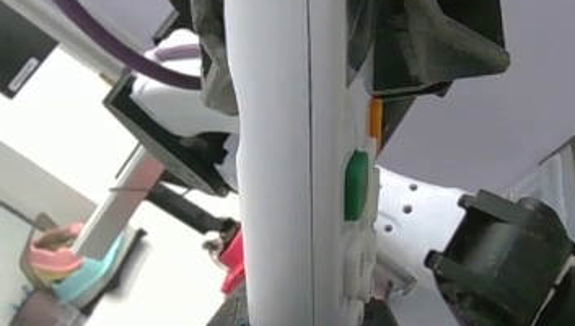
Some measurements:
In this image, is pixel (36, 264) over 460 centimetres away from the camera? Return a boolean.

false

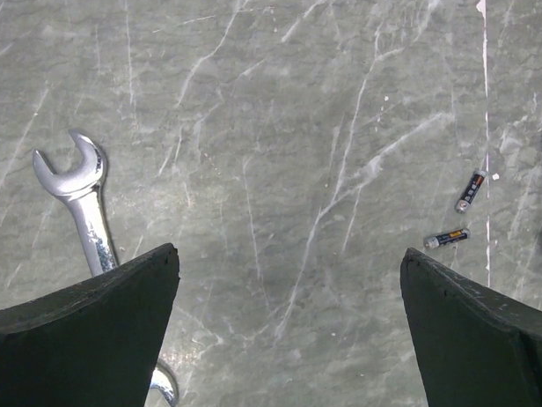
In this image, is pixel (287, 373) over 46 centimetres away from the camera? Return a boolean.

false

